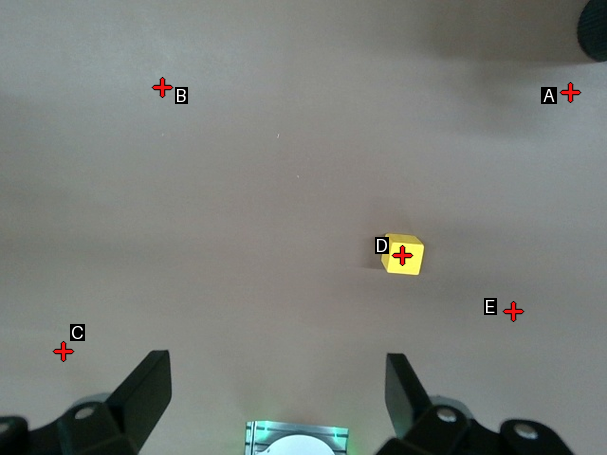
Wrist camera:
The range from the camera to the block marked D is 55.0 centimeters.
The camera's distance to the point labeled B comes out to 53.4 centimeters.
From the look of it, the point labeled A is 53.3 centimeters from the camera.
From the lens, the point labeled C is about 65.7 centimeters away.
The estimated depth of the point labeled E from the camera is 62.8 centimeters.
